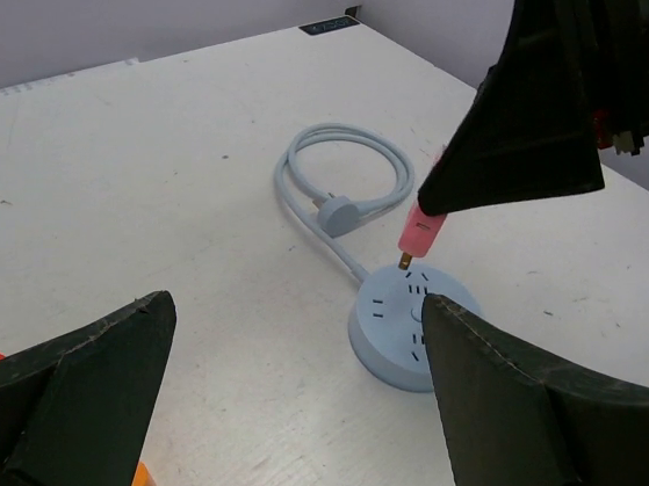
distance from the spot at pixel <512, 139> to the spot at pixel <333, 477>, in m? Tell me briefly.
I'd say 0.227m.
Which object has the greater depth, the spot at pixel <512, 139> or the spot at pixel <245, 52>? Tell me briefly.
Farther: the spot at pixel <245, 52>
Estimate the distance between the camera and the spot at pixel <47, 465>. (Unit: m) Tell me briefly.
Close to 0.079m.
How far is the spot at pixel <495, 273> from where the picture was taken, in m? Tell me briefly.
Depth: 0.426m.
